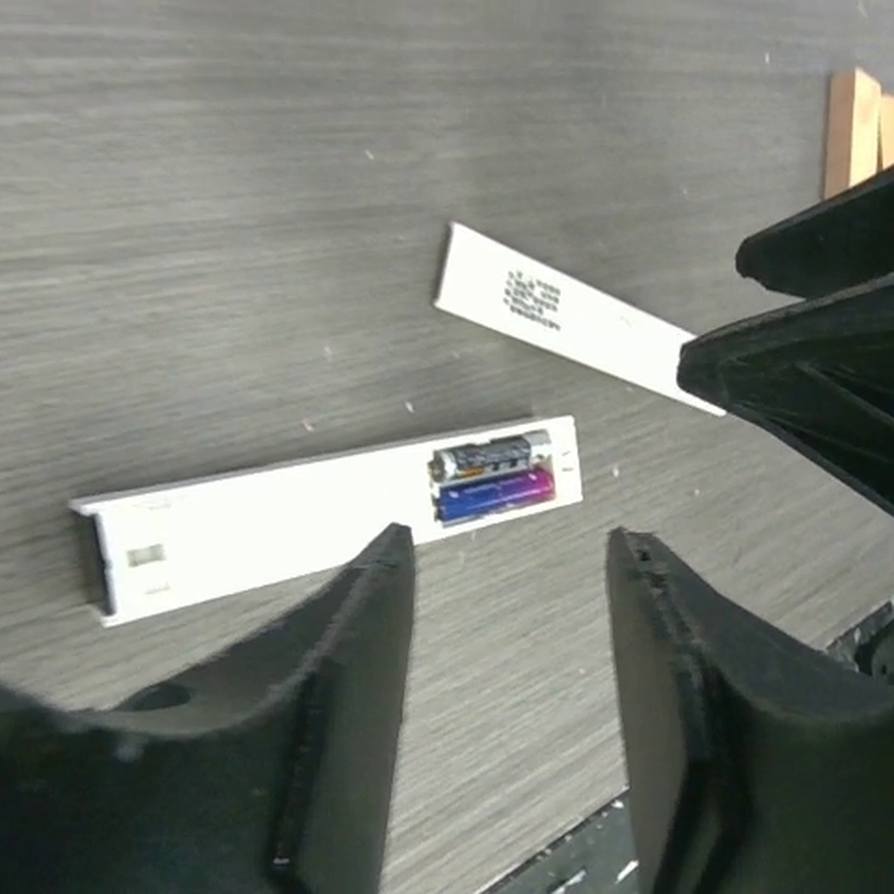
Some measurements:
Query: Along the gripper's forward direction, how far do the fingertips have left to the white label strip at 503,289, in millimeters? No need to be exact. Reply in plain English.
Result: Something like 140 mm.
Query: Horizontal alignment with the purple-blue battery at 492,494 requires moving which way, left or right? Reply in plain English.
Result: Left, judging by the image.
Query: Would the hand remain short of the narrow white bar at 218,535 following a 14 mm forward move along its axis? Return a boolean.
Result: True
